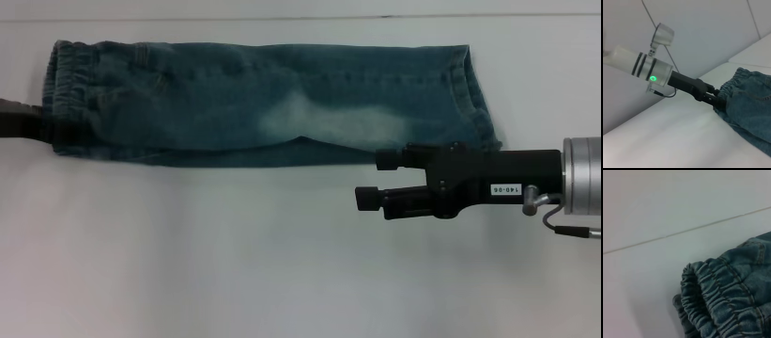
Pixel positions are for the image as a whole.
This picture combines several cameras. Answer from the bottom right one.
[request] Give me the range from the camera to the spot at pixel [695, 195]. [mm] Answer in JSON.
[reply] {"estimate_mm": 394}
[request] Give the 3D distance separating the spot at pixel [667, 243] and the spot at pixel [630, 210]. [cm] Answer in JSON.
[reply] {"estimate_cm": 10.6}
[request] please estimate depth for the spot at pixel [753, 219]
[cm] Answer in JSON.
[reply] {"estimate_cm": 34.9}
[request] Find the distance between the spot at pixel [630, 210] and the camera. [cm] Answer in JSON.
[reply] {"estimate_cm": 36.7}
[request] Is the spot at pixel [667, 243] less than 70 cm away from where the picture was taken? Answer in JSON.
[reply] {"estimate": true}
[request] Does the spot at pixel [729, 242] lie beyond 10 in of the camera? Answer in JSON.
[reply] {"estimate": true}
